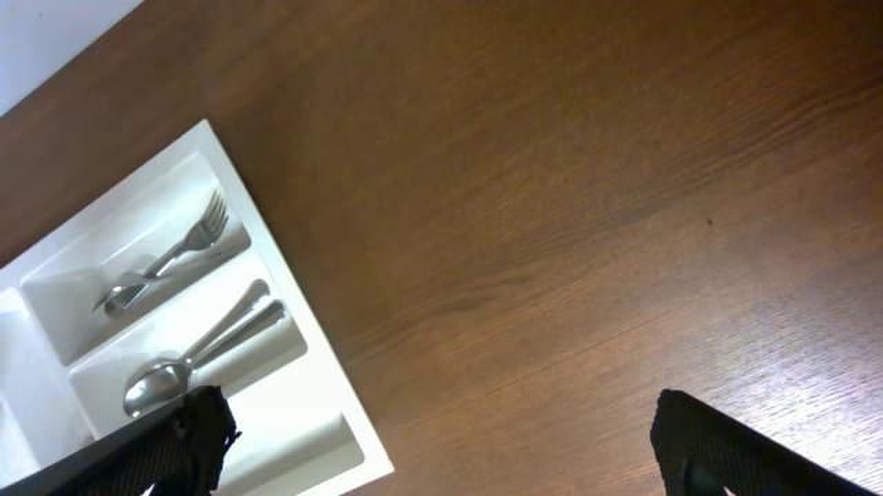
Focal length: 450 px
Compared with the jaws, the metal utensil at 160,383 is off to the left.
The gripper's remaining advance to be level with the fork at 203,234 is 32.4 cm.
The side of the gripper that the fork at 203,234 is on is the left.
Measured along the approach axis, the fingertips are short of the metal utensil at 160,383 by 26.6 cm.
